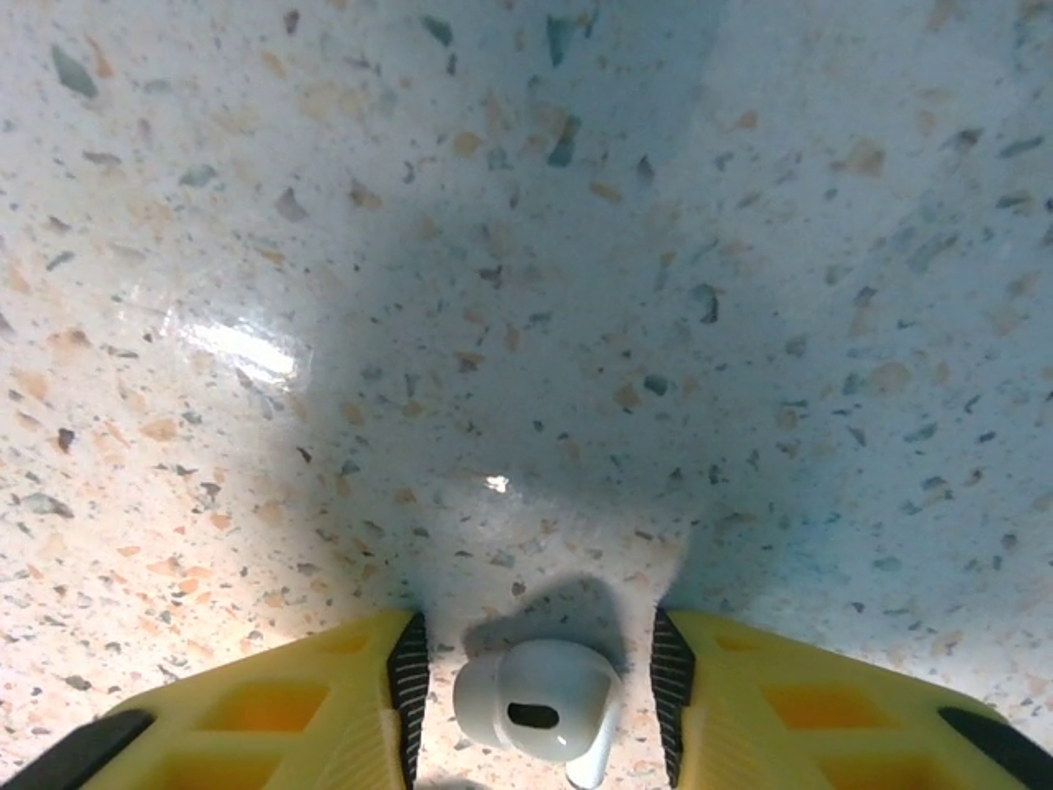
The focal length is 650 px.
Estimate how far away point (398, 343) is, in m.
0.070
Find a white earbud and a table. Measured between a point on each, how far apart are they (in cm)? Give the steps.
White earbud: at (535, 706), depth ≈ 8.3 cm
Table: at (496, 247), depth ≈ 6.5 cm
Gap in the image plane ≈ 5.5 cm
Depth gap = 8.3 - 6.5 = 1.8 cm
Distance = sqrt(gap in the image plane^2 + depth gap^2) = sqrt(5.5^2 + 1.8^2) = 5.8 cm
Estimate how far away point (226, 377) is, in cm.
7.3
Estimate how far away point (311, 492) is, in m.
0.081
